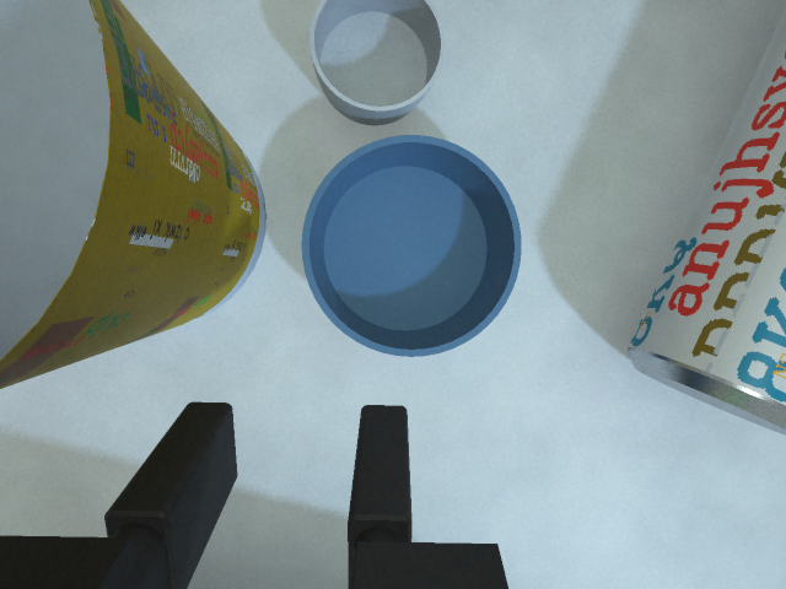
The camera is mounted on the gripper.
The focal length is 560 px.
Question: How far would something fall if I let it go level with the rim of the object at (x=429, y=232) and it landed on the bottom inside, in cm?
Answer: 1.7

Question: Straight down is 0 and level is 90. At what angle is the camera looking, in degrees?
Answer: 6

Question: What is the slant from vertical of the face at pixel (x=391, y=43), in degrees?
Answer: 90

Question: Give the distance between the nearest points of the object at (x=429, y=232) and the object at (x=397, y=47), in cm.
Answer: 0.7

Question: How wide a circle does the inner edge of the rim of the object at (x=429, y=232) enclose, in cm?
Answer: 5.9

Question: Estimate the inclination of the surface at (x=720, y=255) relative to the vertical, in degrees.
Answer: 25

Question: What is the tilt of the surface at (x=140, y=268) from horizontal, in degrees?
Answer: 90

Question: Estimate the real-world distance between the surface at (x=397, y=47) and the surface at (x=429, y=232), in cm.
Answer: 5.8

